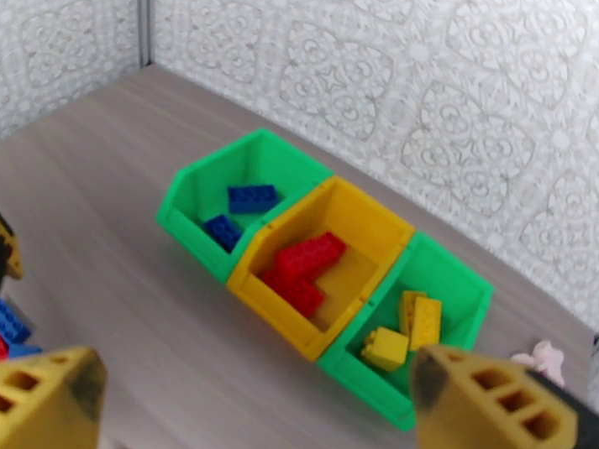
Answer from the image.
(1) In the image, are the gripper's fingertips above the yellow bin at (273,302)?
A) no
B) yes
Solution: A) no
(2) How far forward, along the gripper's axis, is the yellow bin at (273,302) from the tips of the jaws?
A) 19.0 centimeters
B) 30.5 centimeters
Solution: A) 19.0 centimeters
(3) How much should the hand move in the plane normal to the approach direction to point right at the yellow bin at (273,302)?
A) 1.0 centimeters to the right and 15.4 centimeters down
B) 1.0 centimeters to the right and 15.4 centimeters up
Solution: A) 1.0 centimeters to the right and 15.4 centimeters down
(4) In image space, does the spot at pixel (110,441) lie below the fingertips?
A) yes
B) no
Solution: A) yes
